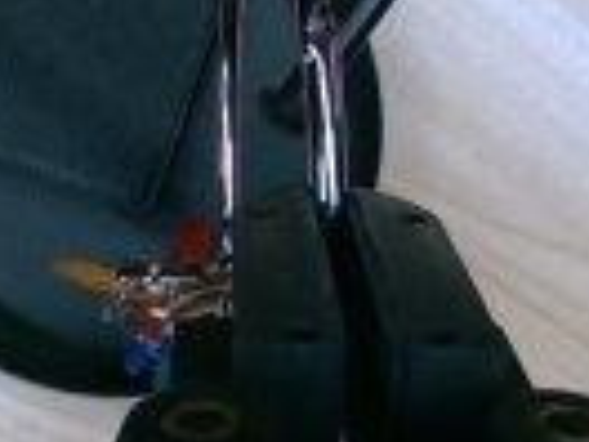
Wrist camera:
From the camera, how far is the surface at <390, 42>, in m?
0.305 m
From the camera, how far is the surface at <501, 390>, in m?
0.081 m
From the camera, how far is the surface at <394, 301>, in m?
0.086 m
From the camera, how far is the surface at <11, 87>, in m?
0.277 m
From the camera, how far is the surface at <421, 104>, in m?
0.307 m
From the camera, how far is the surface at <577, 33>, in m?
0.309 m
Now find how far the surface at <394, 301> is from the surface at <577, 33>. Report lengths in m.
0.246 m
